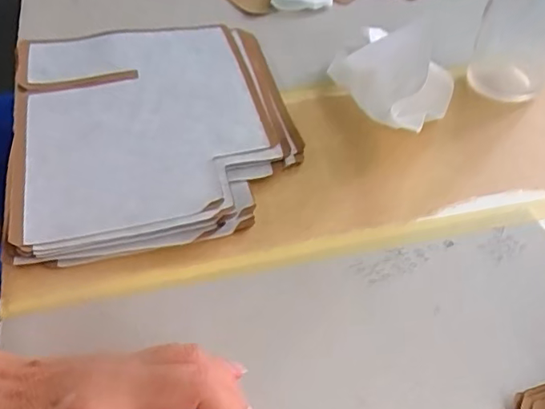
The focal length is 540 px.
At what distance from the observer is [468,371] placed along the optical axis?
0.314m

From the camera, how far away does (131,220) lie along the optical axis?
14.15 inches

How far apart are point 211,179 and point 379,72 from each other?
16.7 centimetres

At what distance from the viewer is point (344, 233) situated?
1.238 feet

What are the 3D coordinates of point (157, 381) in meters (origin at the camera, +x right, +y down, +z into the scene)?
(-0.053, 0.082, 0.249)

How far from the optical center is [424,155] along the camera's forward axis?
429 mm

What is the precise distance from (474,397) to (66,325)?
0.240 metres

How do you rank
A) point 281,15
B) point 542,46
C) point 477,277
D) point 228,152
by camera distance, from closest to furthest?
point 477,277
point 228,152
point 542,46
point 281,15

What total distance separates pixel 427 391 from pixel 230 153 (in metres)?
0.212

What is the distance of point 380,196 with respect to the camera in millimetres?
400

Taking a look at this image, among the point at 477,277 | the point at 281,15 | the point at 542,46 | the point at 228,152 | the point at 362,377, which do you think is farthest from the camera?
the point at 281,15

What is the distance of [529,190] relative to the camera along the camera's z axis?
0.409m

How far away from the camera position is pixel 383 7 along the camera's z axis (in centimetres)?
59.1

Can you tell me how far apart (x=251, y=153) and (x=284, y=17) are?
22.5 centimetres

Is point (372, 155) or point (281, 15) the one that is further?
point (281, 15)

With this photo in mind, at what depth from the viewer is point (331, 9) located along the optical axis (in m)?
0.573

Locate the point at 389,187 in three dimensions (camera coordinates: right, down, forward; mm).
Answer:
(87, -13, 406)

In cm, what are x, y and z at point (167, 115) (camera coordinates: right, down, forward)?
(-8.4, -7.1, 43.5)

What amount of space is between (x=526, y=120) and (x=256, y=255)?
10.34 inches

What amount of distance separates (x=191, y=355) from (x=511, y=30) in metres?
0.383

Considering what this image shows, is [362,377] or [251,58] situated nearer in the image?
[362,377]

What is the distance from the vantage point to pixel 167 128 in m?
0.424

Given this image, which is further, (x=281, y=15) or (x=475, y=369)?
(x=281, y=15)
